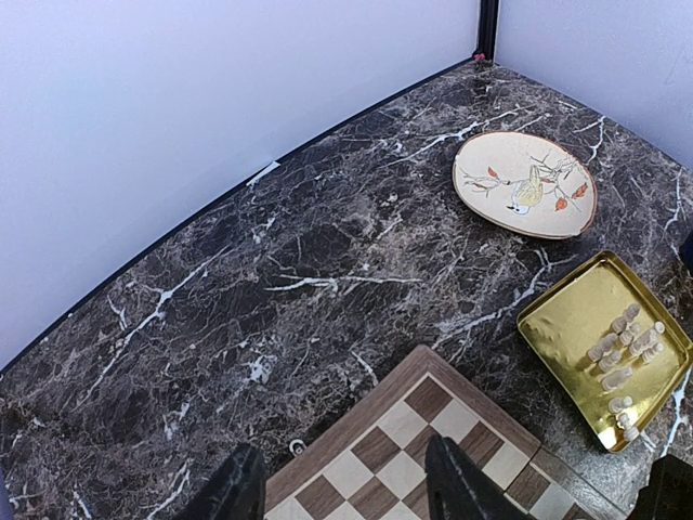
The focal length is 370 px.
For the surface at (331, 421) versus the surface at (370, 476), the deeper object is the surface at (331, 421).
Comparing the surface at (192, 111) and the surface at (102, 481), the smaller distance from the camera belongs to the surface at (102, 481).
The surface at (275, 341) has a depth from the camera of 14.7 inches.
The scene depth at the surface at (263, 205) is 19.3 inches.
From the viewpoint of this photo, the surface at (301, 379) is 13.6 inches away.
